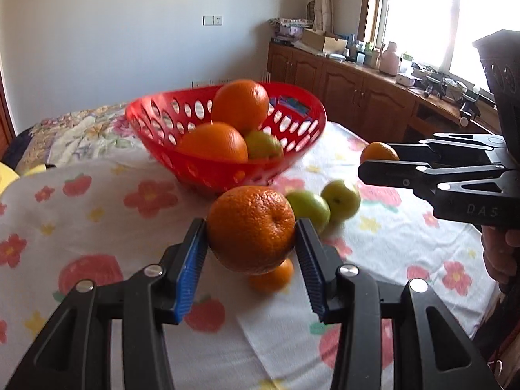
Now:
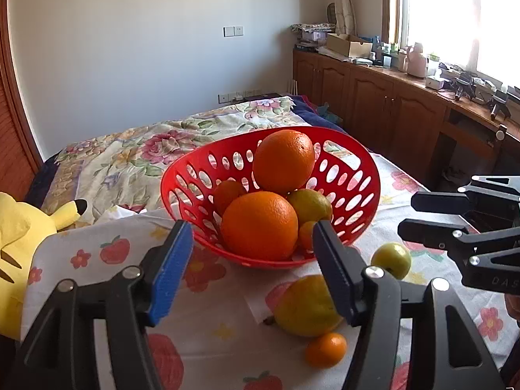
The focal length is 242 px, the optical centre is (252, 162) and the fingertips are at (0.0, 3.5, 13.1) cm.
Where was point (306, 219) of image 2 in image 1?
[255, 153]
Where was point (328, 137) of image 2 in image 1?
[284, 92]
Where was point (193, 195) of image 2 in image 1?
[155, 129]
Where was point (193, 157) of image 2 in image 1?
[157, 98]
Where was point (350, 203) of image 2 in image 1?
[300, 146]
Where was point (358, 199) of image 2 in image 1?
[307, 139]
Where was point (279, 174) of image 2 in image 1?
[234, 115]
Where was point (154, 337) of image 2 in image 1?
[100, 257]
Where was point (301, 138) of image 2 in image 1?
[257, 86]
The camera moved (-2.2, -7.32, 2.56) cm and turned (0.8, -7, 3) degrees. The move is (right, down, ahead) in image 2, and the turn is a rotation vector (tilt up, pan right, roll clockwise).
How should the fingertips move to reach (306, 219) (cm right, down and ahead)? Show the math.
In image 1: (255, 153)
Lens distortion: small
Without the rotation = (255, 153) rotated by (-0.8, 7, -3) degrees = (284, 155)
Shift in y = 155 − 219 = -64 px
Pixels from centre = 155 − 162 = -7 px
Depth = (focal length × move down − pixels from centre × move ahead) / shift = (242 × (-7.32) − (-7) × 2.56) / (-64) = (-1771.44 − (-17.92)) / (-64) = -1753.52 / (-64) = 27.4 cm
Right of the camera ≈ 6.3 cm
Down from the camera ≈ 6.6 cm
Offset = (right, down, depth) − fingertips = (6.3, 6.6, 27.4) − (0.0, 3.5, 13.1) = (6.3, 3.1, 14.3) cm
Between the fingers? no
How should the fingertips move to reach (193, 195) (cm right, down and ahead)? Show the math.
In image 1: (155, 129)
Lens distortion: small
Without the rotation = (155, 129) rotated by (-0.8, 7, -3) degrees = (187, 138)
Shift in y = 138 − 195 = -57 px
Pixels from centre = 138 − 162 = -24 px
Depth = (focal length × move down − pixels from centre × move ahead) / shift = (242 × (-7.32) − (-24) × 2.56) / (-57) = (-1771.44 − (-61.44)) / (-57) = -1710 / (-57) = 30.0 cm
Right of the camera ≈ -7.5 cm
Down from the camera ≈ 4.1 cm
Offset = (right, down, depth) − fingertips = (-7.5, 4.1, 30.0) − (0.0, 3.5, 13.1) = (-7.5, 0.6, 16.9) cm
Between the fingers? no
